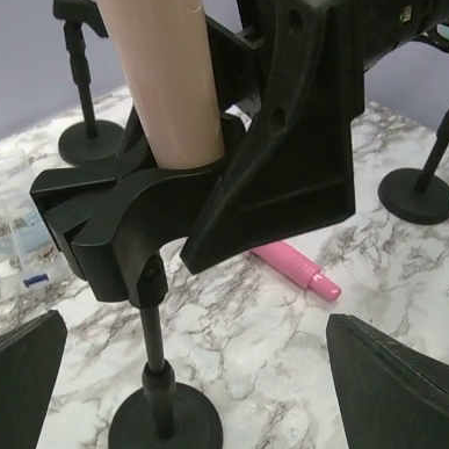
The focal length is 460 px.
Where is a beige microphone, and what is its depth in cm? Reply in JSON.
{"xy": [157, 26], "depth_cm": 15.0}
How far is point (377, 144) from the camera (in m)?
0.754
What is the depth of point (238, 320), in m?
0.529
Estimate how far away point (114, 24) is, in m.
0.152
